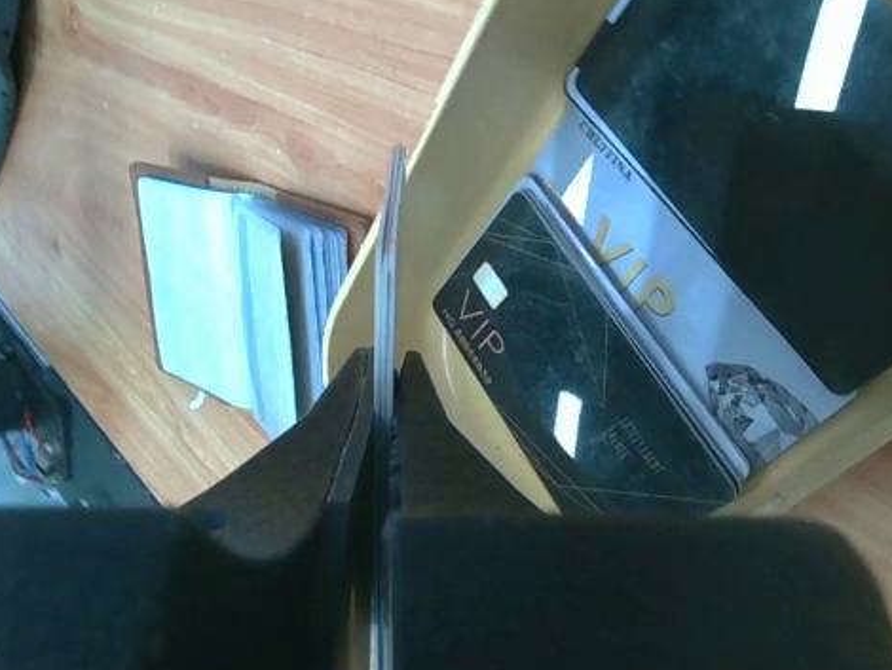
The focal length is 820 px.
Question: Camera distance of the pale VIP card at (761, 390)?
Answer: Close to 6.5 inches.

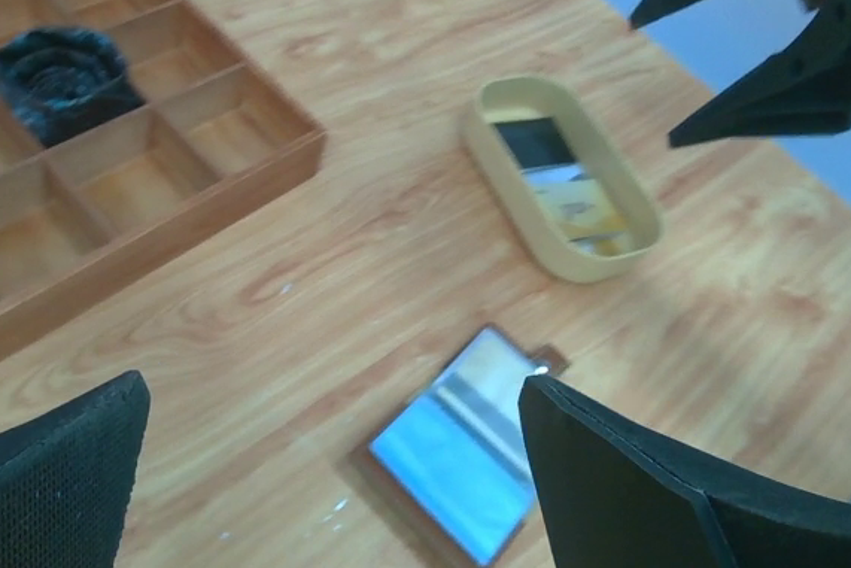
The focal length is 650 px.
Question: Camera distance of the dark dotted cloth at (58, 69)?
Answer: Close to 17.9 inches.

